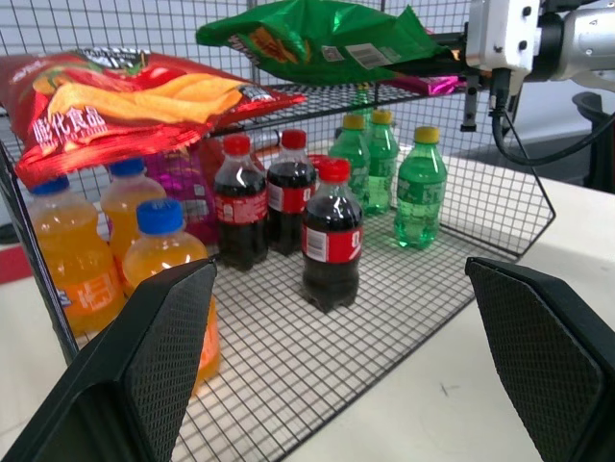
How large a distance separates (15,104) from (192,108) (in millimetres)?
82

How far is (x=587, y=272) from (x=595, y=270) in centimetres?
1.4

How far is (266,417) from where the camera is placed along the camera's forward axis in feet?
0.936

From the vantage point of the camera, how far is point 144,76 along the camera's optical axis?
0.225 metres

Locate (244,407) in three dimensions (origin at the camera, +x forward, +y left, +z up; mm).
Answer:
(293, 49, -135)

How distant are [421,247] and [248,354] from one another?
0.267 meters

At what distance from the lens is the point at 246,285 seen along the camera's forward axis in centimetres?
42.4

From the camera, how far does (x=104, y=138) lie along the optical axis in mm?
163

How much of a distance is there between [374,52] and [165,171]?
311 mm

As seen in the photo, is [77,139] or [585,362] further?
[77,139]

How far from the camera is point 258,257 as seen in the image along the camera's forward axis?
44.1 cm

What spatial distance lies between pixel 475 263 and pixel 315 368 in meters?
0.255

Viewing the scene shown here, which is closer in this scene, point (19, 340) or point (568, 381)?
point (568, 381)

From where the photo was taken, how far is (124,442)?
6.1cm

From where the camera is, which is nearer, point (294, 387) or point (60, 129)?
point (60, 129)

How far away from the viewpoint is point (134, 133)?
0.171 metres

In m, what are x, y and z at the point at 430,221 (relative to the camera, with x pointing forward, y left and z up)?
(0.471, -0.155, 0.016)

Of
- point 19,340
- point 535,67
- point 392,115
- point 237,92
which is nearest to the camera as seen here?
point 237,92

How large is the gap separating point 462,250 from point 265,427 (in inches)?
13.43

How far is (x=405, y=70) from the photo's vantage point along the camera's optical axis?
1.020ft

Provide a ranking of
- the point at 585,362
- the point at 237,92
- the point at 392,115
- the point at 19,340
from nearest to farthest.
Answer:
the point at 585,362 < the point at 237,92 < the point at 19,340 < the point at 392,115

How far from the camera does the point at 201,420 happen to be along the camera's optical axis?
283 millimetres

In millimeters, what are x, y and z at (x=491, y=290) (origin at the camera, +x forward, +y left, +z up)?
(90, -45, -13)
